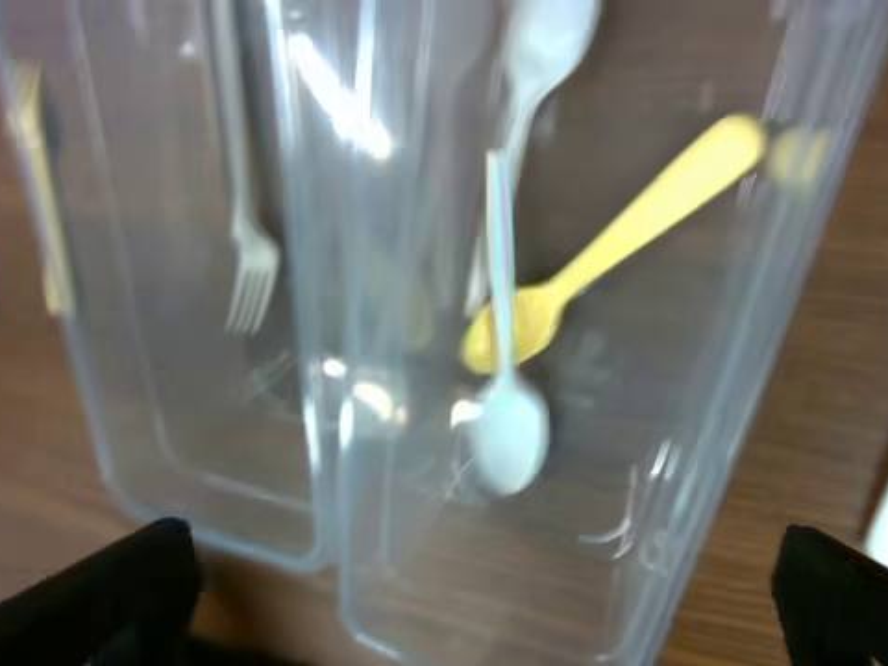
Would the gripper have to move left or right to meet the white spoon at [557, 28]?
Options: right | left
right
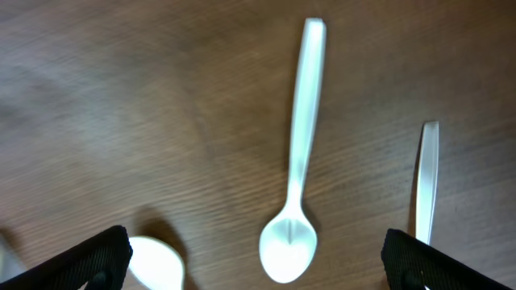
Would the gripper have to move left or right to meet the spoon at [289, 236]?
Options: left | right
right
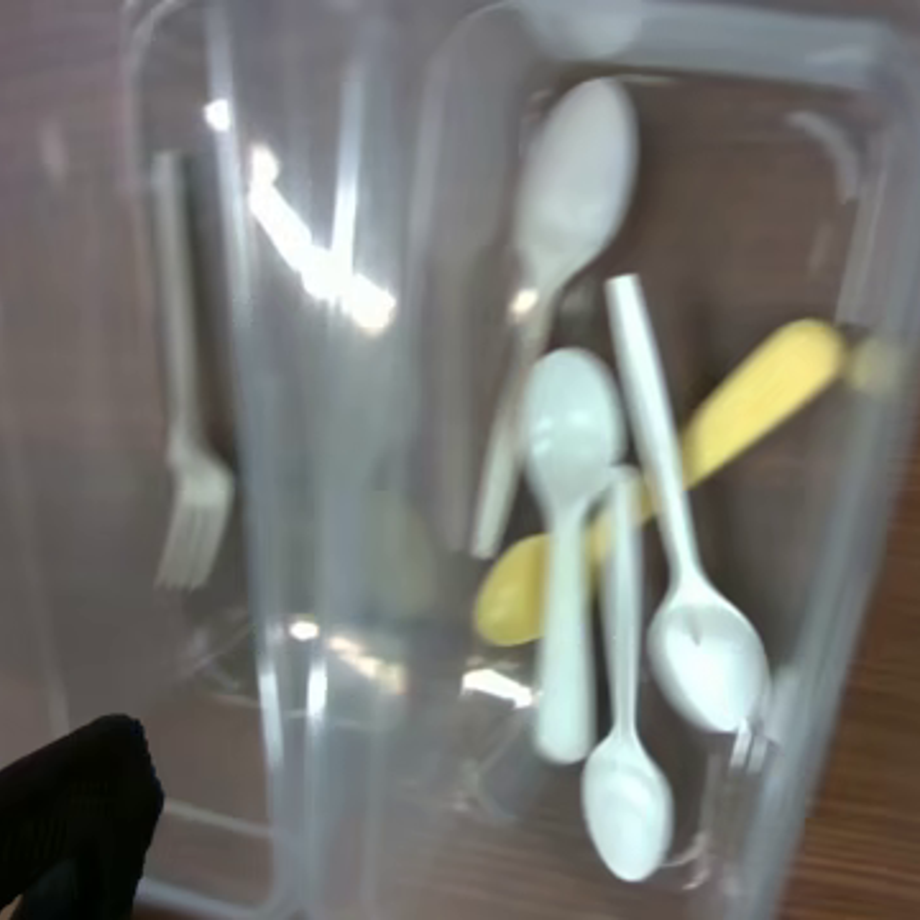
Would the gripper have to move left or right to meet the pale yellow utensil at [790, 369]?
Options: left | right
right
